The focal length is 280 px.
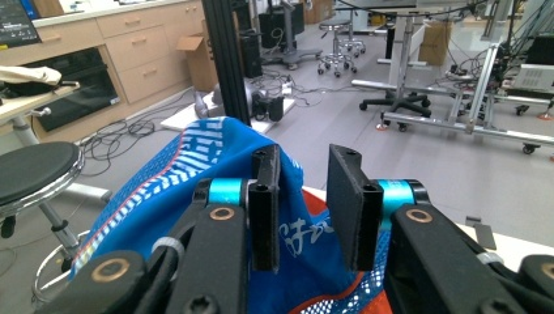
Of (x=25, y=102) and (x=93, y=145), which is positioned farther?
(x=93, y=145)

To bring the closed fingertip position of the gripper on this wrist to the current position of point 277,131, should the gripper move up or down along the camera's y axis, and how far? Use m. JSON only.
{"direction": "up", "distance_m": 0.184}

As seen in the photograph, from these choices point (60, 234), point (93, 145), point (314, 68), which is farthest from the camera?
point (314, 68)

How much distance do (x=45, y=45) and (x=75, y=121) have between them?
0.539m

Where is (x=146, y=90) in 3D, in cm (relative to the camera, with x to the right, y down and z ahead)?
(-120.1, -60.9, 261.0)

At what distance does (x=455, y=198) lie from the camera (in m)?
1.279

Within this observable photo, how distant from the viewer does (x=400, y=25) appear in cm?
212.8

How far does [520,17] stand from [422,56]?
0.840 metres

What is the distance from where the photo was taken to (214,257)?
0.056 m

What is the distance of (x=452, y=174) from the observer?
1416 millimetres

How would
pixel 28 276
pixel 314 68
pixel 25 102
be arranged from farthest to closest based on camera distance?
pixel 314 68
pixel 28 276
pixel 25 102

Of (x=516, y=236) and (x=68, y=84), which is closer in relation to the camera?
(x=516, y=236)

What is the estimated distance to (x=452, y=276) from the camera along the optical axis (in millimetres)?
52

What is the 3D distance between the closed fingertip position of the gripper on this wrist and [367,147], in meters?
1.672

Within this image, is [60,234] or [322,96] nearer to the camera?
[60,234]

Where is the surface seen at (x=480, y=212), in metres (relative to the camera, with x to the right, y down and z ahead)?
(0.861, 0.236, 1.193)

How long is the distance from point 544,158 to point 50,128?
3.042 meters

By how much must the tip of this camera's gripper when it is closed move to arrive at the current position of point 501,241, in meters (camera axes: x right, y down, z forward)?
(0.295, 0.107, 0.269)

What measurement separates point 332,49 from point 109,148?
105.92 inches

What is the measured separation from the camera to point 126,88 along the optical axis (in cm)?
244.1

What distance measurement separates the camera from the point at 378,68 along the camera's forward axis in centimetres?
287.8

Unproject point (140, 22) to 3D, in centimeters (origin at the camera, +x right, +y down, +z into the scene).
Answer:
(-117.7, -115.3, 242.6)

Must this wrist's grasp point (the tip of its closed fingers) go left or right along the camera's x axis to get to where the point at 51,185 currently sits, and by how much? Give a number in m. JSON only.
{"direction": "left", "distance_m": 0.620}

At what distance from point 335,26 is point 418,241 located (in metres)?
3.519

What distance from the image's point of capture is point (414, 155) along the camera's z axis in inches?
62.28

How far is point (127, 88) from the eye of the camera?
96.38 inches

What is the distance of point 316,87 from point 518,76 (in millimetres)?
1482
